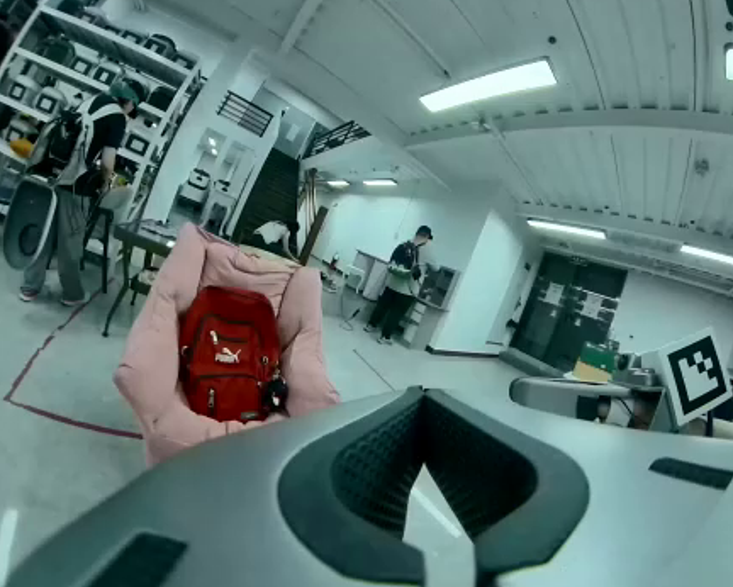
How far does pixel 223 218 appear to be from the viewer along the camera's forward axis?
4.501m

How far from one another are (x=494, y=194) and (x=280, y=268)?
352.4 centimetres

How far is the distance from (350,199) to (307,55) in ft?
11.988

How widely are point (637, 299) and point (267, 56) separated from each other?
22.213 feet

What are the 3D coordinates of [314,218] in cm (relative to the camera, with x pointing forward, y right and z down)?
(513.3, -108.3, -151.7)

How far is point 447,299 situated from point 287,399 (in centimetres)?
322.8

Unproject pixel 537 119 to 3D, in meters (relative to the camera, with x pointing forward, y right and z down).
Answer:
(1.732, 1.545, -1.646)

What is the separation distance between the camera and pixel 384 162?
4.641m

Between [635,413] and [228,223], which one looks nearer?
[635,413]

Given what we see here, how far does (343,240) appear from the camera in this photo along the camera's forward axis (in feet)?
18.931

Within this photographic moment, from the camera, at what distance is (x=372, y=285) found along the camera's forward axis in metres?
4.536

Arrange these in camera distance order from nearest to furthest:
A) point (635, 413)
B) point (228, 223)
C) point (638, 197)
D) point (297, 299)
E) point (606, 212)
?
point (635, 413) → point (297, 299) → point (638, 197) → point (606, 212) → point (228, 223)

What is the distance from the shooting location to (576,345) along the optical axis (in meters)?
3.968

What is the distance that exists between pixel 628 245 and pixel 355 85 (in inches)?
188.25

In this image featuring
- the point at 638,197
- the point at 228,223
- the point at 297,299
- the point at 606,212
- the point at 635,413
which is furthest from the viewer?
the point at 228,223

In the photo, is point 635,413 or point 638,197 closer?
point 635,413

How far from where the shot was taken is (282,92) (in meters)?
4.869

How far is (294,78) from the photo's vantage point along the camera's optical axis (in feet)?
8.114

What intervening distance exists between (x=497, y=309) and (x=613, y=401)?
4.790m

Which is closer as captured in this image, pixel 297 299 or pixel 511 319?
pixel 297 299

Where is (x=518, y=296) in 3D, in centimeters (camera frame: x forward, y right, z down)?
(464.4, 308.2, 10.0)

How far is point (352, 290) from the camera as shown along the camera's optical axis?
4.642m

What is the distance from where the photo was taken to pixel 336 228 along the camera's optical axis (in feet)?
19.810
